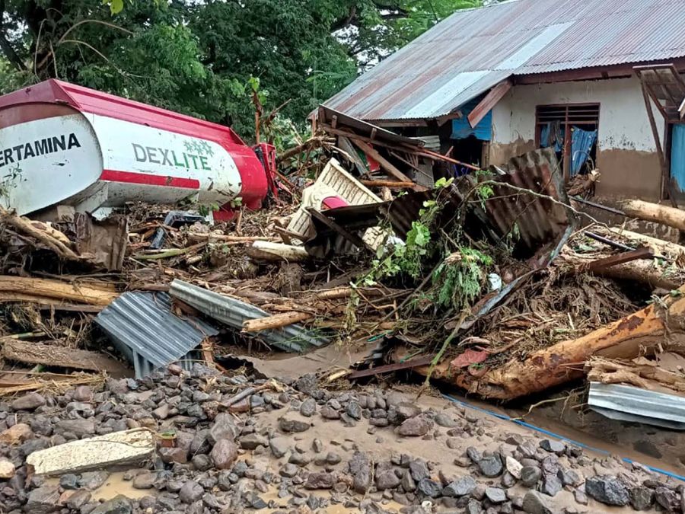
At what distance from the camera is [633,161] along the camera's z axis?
9.88 meters

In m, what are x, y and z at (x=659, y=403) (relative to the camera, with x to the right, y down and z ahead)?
(2.07, 0.96, 4.08)

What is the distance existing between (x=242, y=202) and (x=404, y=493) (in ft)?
20.1

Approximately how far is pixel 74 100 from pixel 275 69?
37.4 feet

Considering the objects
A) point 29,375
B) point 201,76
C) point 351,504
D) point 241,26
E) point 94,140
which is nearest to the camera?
point 351,504

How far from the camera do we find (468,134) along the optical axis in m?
11.6

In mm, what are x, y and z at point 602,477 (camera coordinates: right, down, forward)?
(1510, 1283, 3644)

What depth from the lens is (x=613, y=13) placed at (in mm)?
11579

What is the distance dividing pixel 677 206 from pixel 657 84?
187 cm

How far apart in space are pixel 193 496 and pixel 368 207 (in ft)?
10.3

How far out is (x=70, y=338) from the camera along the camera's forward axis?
5.86m

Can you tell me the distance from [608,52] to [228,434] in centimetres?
862

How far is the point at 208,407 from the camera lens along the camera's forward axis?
4504 mm

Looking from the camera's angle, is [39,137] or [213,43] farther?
[213,43]

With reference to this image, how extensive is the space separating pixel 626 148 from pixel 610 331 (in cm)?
652

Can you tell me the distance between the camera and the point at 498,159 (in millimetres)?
11696

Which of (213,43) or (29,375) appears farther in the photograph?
(213,43)

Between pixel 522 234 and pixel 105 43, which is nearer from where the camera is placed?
pixel 522 234

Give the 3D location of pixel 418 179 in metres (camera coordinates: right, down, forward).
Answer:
(1.35, -1.37, 11.24)

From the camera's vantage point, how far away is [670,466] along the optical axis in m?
3.99

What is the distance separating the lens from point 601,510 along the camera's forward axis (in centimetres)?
343

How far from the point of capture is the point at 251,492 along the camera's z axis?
11.6 feet

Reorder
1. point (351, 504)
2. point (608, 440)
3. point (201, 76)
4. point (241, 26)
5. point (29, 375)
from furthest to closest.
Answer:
1. point (241, 26)
2. point (201, 76)
3. point (29, 375)
4. point (608, 440)
5. point (351, 504)
